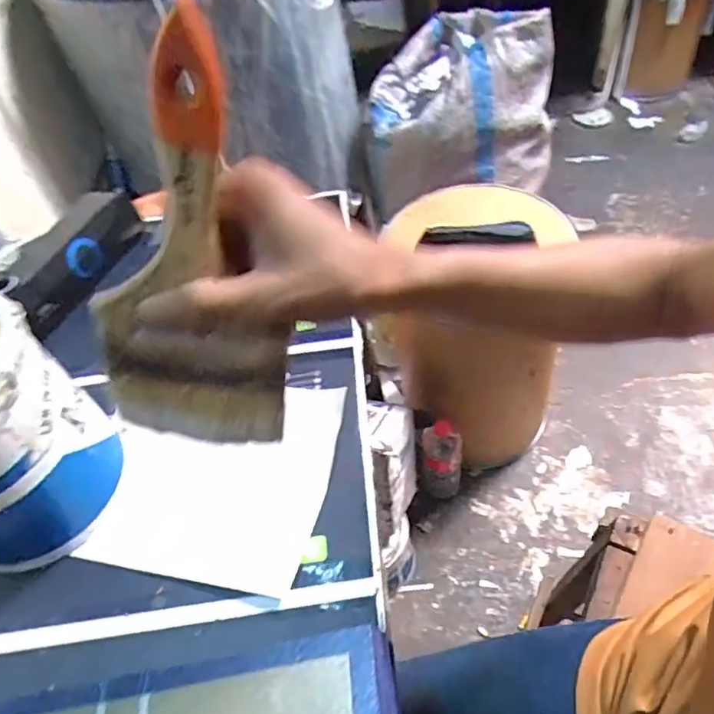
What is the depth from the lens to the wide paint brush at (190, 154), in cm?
28.3
